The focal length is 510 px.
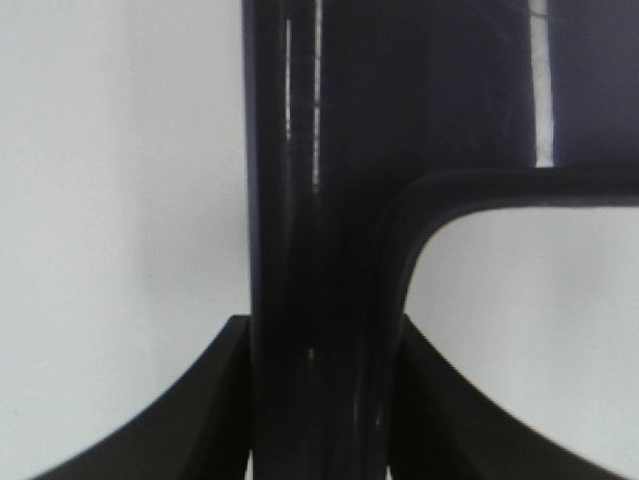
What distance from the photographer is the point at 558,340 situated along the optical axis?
21.6cm

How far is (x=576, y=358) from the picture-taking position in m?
0.22

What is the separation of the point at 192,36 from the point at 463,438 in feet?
0.53

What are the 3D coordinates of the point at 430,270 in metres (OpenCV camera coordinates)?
(0.045, 0.012, 0.208)

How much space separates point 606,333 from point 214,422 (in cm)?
19.2

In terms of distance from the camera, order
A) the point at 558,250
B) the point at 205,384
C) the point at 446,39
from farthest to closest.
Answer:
the point at 558,250, the point at 446,39, the point at 205,384

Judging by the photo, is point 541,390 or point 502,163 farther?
point 541,390

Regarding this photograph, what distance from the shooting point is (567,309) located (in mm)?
212

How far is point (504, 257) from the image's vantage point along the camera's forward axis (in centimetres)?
20.6

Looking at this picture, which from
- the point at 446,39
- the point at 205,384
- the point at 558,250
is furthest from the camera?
the point at 558,250

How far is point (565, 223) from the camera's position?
0.661 feet

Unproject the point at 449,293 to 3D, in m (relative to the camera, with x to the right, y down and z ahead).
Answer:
(0.053, 0.022, 0.211)

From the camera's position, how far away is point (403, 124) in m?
0.16

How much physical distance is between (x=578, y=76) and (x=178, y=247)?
15.5cm

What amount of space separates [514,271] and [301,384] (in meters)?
0.11

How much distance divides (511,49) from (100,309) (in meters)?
0.18

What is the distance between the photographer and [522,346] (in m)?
0.22

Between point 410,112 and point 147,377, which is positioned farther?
point 147,377

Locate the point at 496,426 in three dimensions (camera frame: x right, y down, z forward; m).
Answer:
(0.025, 0.027, 0.076)

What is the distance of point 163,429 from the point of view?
74 mm

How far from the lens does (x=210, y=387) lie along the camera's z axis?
86 millimetres

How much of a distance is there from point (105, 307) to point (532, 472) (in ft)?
0.62
